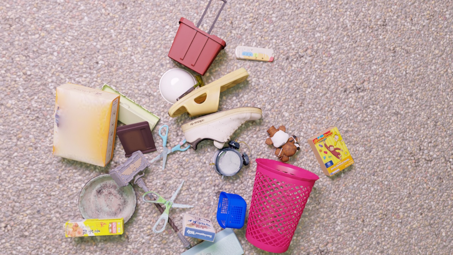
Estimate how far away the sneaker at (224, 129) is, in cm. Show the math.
Edge pixels: (185, 139), (262, 115)
Actual size across the view: about 23.2 cm
Size in the image = sqrt((262 - 185)^2 + (139 - 115)^2) = 81 px
Focal length: about 320 px
Distance = focal length * actual size / size in the image = 320 * 23.2 / 81 = 91.7 cm
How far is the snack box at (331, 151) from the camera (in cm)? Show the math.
Edge pixels: (321, 132), (340, 170)
Actual size across the view: about 13.5 cm
Size in the image = sqrt((340 - 321)^2 + (170 - 132)^2) = 42 px
Distance = focal length * actual size / size in the image = 320 * 13.5 / 42 = 102.9 cm
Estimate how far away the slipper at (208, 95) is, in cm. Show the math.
Edge pixels: (168, 114), (248, 75)
Actual size across the view: about 25.8 cm
Size in the image = sqrt((248 - 168)^2 + (114 - 75)^2) = 89 px
Distance = focal length * actual size / size in the image = 320 * 25.8 / 89 = 92.8 cm
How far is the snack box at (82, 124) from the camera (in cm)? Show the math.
Edge pixels: (86, 86), (86, 162)
Actual size across the view: about 20.2 cm
Size in the image = 162 - 86 = 76 px
Distance = focal length * actual size / size in the image = 320 * 20.2 / 76 = 85.1 cm
